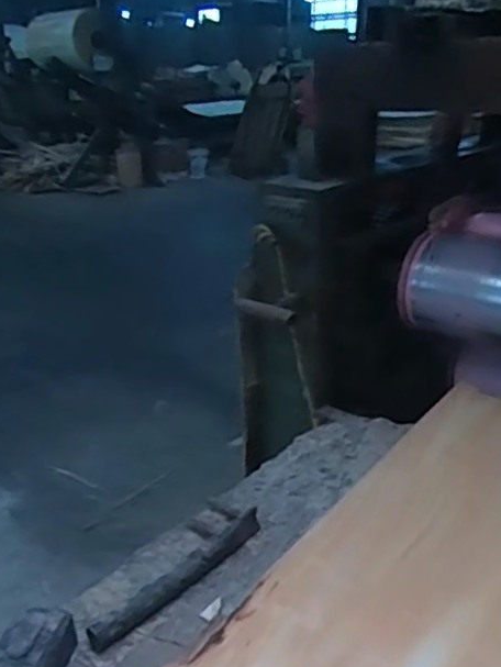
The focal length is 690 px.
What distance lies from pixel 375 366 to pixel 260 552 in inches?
25.41

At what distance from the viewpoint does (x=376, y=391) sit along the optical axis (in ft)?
5.225

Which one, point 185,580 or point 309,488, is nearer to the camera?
point 185,580

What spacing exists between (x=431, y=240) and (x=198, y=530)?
731 mm

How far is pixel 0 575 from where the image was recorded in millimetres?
2045

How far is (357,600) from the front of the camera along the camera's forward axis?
88.4 centimetres

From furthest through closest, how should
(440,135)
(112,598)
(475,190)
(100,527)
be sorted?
(100,527) → (475,190) → (440,135) → (112,598)

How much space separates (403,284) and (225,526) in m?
0.609

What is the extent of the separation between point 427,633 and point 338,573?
142 mm

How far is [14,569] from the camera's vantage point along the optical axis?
6.782ft

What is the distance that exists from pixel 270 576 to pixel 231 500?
0.906 feet

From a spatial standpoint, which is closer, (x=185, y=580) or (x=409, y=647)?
(x=409, y=647)

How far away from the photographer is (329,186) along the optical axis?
1.365 metres

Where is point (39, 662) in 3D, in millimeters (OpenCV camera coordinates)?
(-250, 387, 815)

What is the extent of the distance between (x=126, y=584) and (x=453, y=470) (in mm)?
533

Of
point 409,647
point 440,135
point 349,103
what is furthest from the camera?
point 440,135

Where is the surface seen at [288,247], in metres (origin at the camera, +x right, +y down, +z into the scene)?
(0.074, -0.169, 1.347)

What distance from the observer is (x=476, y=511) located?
103.7 cm

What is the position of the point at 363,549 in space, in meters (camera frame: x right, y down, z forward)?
(0.154, 0.296, 0.959)

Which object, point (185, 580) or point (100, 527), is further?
point (100, 527)

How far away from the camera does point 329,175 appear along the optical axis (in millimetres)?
1380

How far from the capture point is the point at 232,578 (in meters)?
1.008

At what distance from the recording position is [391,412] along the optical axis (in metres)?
1.598
